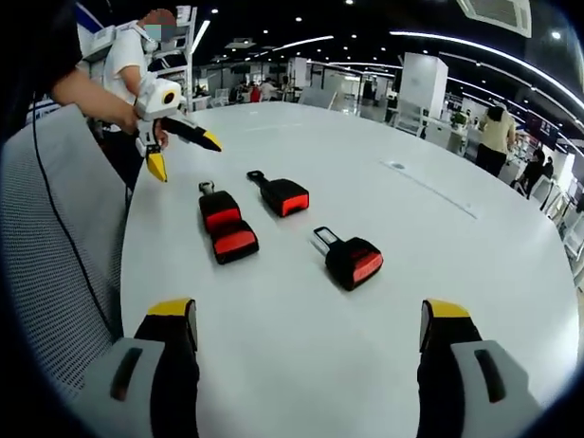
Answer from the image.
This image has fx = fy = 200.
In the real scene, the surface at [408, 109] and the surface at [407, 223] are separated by 424.0 cm, point to point.
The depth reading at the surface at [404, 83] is 314.9 cm.
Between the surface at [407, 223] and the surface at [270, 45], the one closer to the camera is the surface at [407, 223].
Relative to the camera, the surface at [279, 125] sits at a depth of 72.8 cm.
